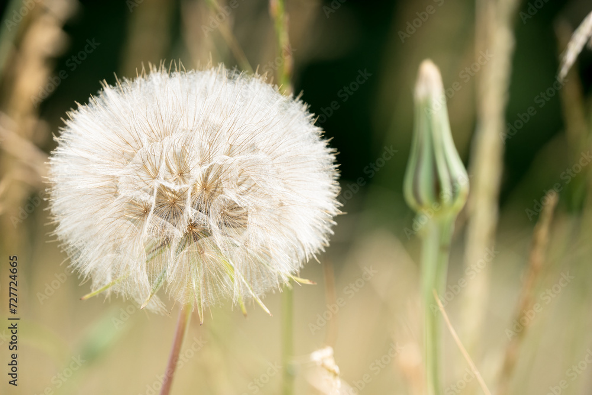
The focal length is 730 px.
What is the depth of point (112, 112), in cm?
22.1
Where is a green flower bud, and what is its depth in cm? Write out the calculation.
Pixel: (434, 151)
Edge pixels: (427, 60), (438, 215)
Size in pixels = sqrt((438 - 427)^2 + (215 - 60)^2) = 155 px
Real size ≈ 4.8 cm
Depth = focal length * real size / size in pixels = 730 * 4.8 / 155 = 22.6 cm
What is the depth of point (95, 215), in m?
0.216
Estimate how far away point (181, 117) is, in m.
0.218
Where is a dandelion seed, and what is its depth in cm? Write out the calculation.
Pixel: (192, 187)
Edge pixels: (52, 189), (336, 185)
Size in pixels = sqrt((336 - 52)^2 + (189 - 185)^2) = 284 px
Real size ≈ 8.5 cm
Depth = focal length * real size / size in pixels = 730 * 8.5 / 284 = 21.8 cm
